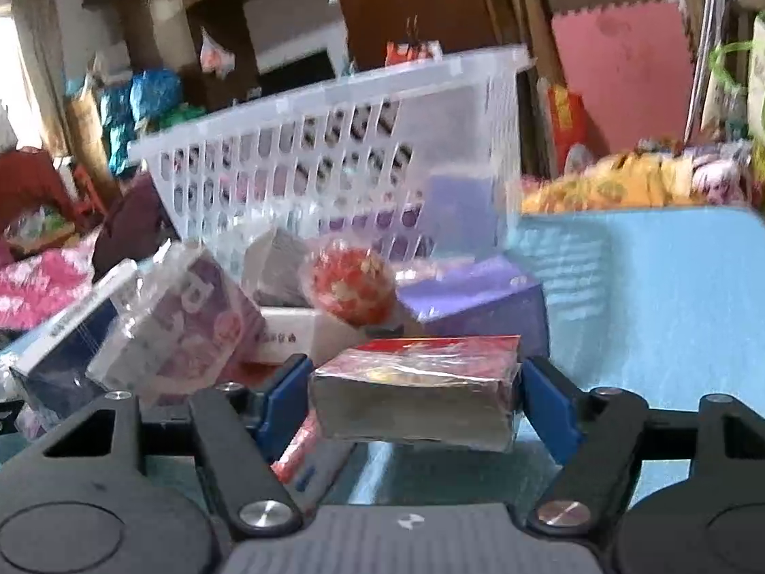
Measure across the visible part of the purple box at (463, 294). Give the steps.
True size ≈ 5.7 cm
Edge pixels: (413, 283), (546, 314)
Size in the image = √((546 - 413)² + (314 - 283)²) = 137 px
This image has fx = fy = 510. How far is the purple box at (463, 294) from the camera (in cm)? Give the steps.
Distance from the camera = focal length × true size / size in the image = 510 × 5.7 / 137 = 21.2 cm
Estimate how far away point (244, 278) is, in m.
0.23
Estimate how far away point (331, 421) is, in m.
0.12
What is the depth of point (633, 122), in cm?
249.5
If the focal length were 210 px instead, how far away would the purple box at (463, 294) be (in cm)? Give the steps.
Distance from the camera = focal length × true size / size in the image = 210 × 5.7 / 137 = 8.7 cm
